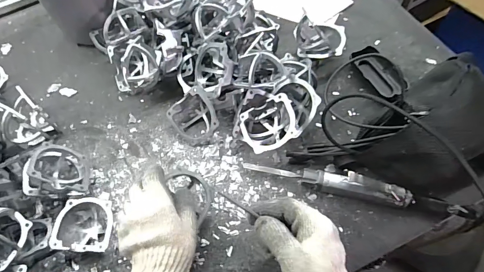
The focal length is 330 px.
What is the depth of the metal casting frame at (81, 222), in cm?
49.7
